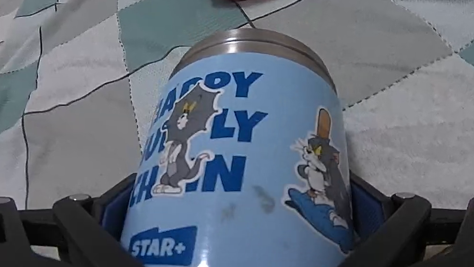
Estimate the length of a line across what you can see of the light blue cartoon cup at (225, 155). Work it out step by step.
Actual span ≈ 7.1 cm
Opposite edges: (143, 151), (347, 162)
Apparent span = √((347 − 143)² + (162 − 151)²) = 204 px
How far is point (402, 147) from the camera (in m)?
0.167
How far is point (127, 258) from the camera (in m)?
0.068
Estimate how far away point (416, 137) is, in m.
0.167
